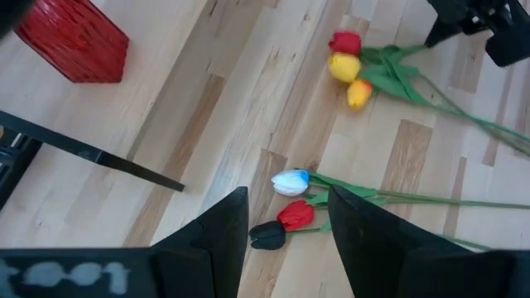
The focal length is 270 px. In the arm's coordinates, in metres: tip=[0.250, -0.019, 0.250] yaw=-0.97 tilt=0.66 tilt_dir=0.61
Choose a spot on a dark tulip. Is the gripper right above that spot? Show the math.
Dark tulip: pixel (267, 233)
Spot straight below the gripper: (277, 224)
Offset right in the picture ≈ -0.012 m
Offset up in the picture ≈ -0.010 m
Picture right, in the arm's axes = (cos(yaw), sin(yaw)) = (cos(-0.97), sin(-0.97)) = (0.565, -0.825)
Picture up, in the arm's axes = (-sin(yaw), cos(yaw)) = (0.825, 0.565)
Move = offset right · picture right + offset up · picture up = -0.012 · (0.565, -0.825) + (-0.010) · (0.825, 0.565) = (-0.015, 0.004) m
Target = tip + move = (0.250, -0.019) + (-0.015, 0.004) = (0.235, -0.015) m
Length of the move = √((-0.015)² + 0.004²) = 0.016 m
Lined up (within 0.02 m)? 0.016 < 0.02, so yes
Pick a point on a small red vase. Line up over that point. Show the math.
Small red vase: pixel (67, 29)
Spot straight below the gripper: (277, 224)
Offset right in the picture ≈ -0.169 m
Offset up in the picture ≈ 0.140 m
Picture right, in the arm's axes = (cos(yaw), sin(yaw)) = (cos(-0.97), sin(-0.97)) = (0.565, -0.825)
Picture up, in the arm's axes = (-sin(yaw), cos(yaw)) = (0.825, 0.565)
Move = offset right · picture right + offset up · picture up = -0.169 · (0.565, -0.825) + 0.140 · (0.825, 0.565) = (0.020, 0.219) m
Target = tip + move = (0.250, -0.019) + (0.020, 0.219) = (0.270, 0.200) m
Length of the move = √(0.020² + 0.219²) = 0.220 m
Already lined up (within 0.02 m)? 0.220 ≥ 0.02, so no
